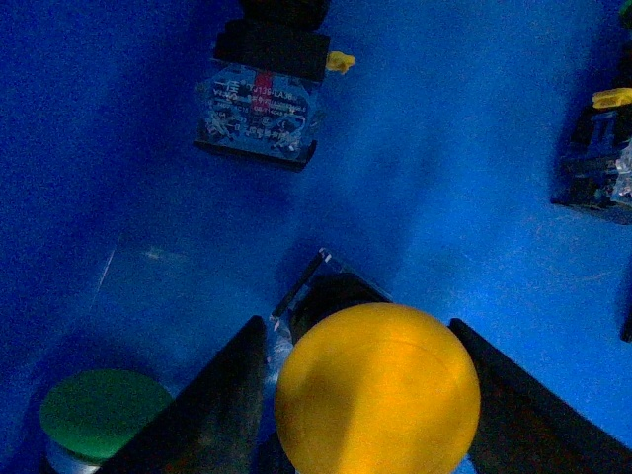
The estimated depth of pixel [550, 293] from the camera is 147 mm.
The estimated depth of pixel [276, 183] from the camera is 137 mm.
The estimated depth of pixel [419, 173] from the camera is 142 mm.
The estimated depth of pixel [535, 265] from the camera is 147 mm.
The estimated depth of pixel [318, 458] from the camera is 65 mm.
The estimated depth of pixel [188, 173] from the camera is 135 mm.
